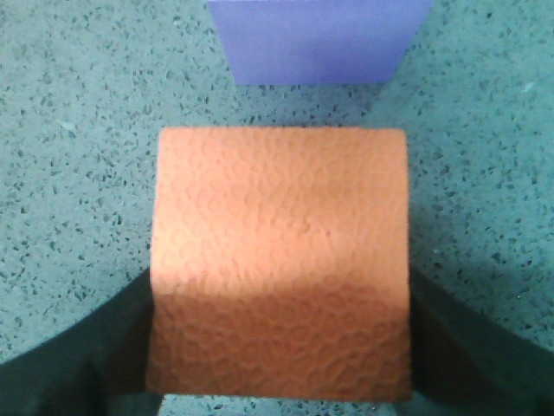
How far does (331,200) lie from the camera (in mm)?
95

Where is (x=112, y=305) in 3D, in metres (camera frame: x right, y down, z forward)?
(-0.034, 0.024, 0.088)

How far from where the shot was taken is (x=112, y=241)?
0.165 metres

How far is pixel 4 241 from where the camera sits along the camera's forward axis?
16.7cm

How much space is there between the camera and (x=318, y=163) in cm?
9.7

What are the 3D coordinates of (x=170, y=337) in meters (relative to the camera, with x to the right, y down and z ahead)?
(-0.023, 0.032, 0.091)

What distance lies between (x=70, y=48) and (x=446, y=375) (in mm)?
178

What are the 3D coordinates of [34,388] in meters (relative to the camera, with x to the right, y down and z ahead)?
(-0.035, 0.028, 0.061)

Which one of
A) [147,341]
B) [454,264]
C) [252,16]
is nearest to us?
[147,341]

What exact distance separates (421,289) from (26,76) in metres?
0.172

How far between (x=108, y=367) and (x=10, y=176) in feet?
0.425

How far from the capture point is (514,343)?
74 millimetres

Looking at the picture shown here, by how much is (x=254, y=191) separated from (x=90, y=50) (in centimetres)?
12.2

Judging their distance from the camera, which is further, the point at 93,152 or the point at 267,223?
the point at 93,152

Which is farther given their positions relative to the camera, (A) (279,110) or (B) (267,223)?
(A) (279,110)

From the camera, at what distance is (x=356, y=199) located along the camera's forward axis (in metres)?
0.095

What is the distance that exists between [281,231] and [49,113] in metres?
0.129

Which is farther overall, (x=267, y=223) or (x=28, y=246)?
(x=28, y=246)

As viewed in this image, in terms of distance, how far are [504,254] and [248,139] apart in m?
0.115

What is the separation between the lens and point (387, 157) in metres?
0.097

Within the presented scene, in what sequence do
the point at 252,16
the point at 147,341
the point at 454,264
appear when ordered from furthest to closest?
1. the point at 454,264
2. the point at 252,16
3. the point at 147,341

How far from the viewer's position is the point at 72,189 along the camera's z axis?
0.169m

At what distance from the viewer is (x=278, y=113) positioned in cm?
16.9
